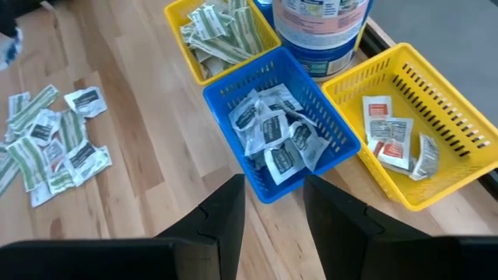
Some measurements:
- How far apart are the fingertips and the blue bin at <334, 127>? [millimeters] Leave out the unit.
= 180
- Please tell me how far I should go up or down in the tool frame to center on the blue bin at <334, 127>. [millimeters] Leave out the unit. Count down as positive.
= 27
